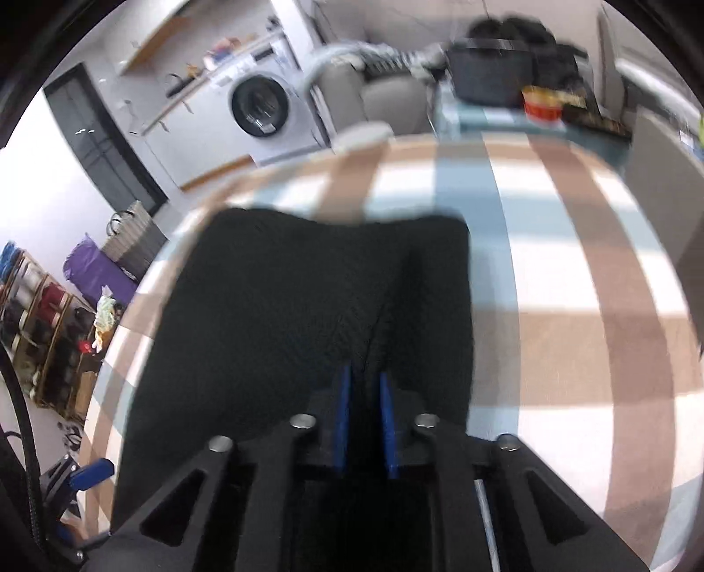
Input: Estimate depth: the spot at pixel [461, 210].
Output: 229 mm.
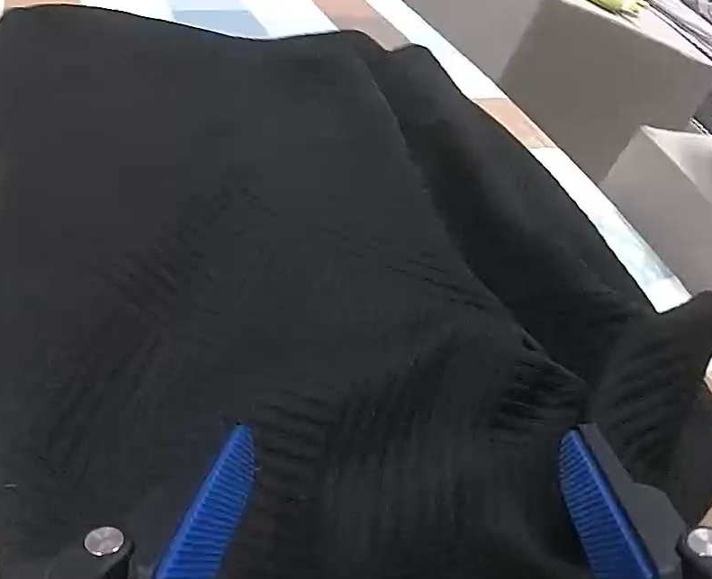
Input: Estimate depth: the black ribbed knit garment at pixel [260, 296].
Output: 225 mm.
